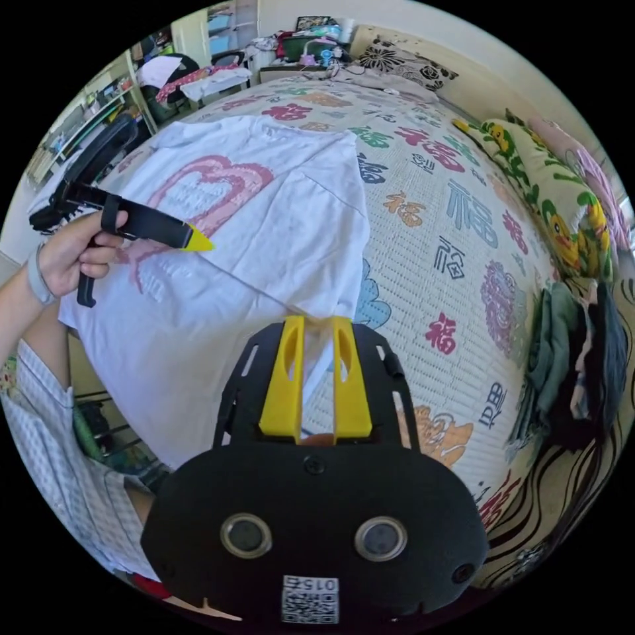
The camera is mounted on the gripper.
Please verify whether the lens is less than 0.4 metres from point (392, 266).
yes
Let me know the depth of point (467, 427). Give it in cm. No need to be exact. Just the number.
20
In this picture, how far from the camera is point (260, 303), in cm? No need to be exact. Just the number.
21
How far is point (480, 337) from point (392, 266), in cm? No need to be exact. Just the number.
18
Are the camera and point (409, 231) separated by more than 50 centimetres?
no
